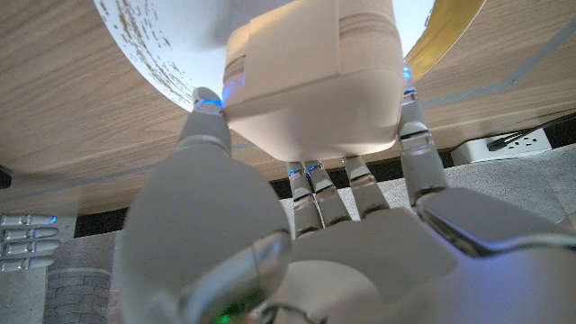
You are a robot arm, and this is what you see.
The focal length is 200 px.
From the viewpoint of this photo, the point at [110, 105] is 21.5 centimetres away.
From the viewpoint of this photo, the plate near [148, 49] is 14.9 centimetres away.
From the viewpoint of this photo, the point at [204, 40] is 15.5 centimetres away.
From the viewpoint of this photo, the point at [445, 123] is 34.9 centimetres away.
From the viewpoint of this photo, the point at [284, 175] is 54.2 centimetres away.
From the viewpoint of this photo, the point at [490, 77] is 24.4 centimetres away.
